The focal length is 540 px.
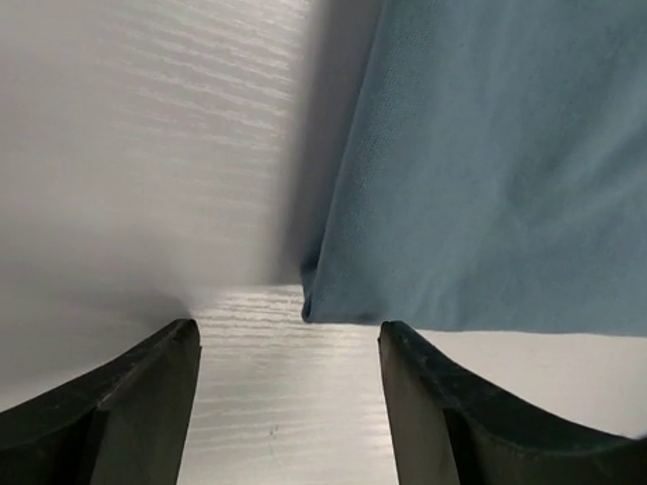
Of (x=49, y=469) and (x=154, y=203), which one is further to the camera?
(x=154, y=203)

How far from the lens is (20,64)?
0.367 ft

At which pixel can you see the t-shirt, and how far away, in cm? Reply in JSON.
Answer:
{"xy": [525, 125], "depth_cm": 15.9}

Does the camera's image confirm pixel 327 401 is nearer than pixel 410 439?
No

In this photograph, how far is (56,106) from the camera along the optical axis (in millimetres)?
117

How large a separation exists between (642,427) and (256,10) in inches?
10.25

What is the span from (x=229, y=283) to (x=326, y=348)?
0.132 ft

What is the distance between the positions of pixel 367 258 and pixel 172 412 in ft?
0.219

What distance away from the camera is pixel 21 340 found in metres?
0.131

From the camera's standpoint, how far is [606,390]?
238 mm

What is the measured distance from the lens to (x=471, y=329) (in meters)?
0.185

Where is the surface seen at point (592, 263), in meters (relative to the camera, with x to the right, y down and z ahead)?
(0.095, 0.008, 0.193)

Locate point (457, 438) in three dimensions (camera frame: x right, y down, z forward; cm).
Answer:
(1.9, 2.7, 7.4)

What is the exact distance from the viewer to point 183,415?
0.132m

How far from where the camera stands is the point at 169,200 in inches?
5.28

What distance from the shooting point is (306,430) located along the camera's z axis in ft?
0.581

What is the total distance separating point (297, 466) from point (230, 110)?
0.393ft

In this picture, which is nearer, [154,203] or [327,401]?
[154,203]
